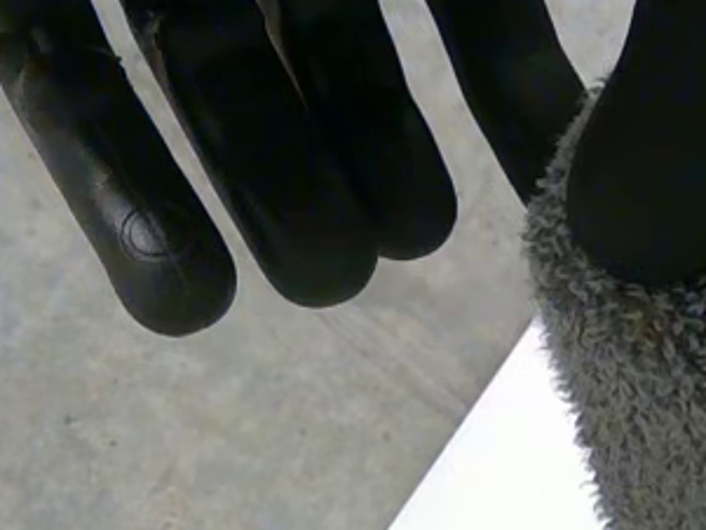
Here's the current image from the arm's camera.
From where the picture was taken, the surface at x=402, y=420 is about 63 cm away.
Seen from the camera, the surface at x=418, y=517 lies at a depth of 59 cm.
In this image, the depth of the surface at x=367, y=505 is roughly 62 cm.
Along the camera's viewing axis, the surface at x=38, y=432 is 57 cm out.
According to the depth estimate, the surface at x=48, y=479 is 57 cm from the camera.
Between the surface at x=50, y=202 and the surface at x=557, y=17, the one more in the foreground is the surface at x=50, y=202.
